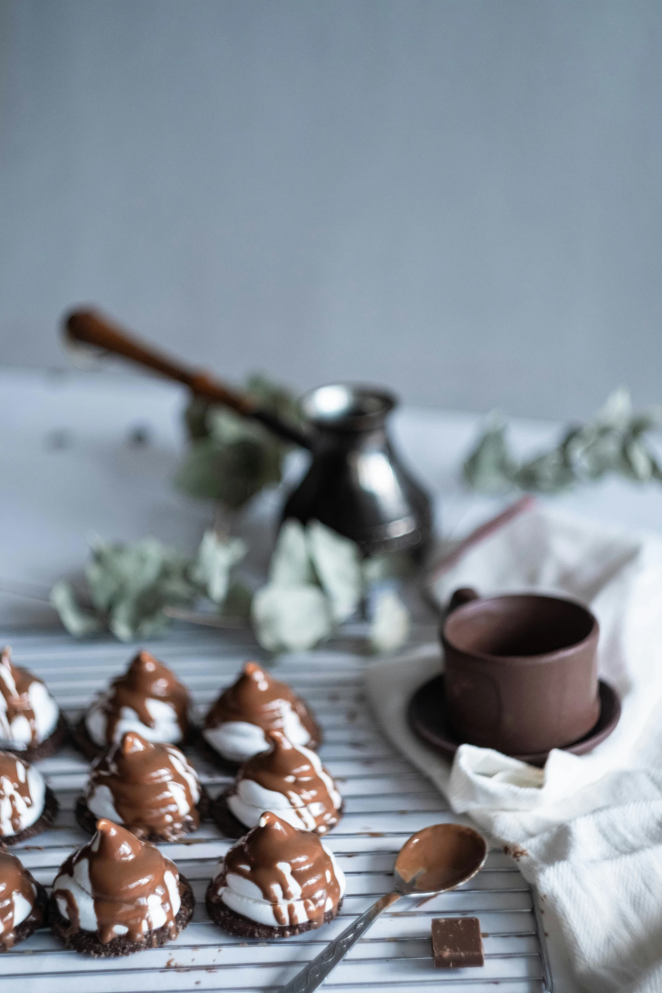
### What's the grasp width for the brown ceramic mug? Reply in plain English.
Roughly 8.7 cm.

### Along its longest axis, how long is the dark chocolate cookie base located at (121, 940)? Reply in plain English.
My estimate is 5.9 cm.

### I need the length of the brown ceramic saucer. Reply in plain English.
About 10.6 cm, I think.

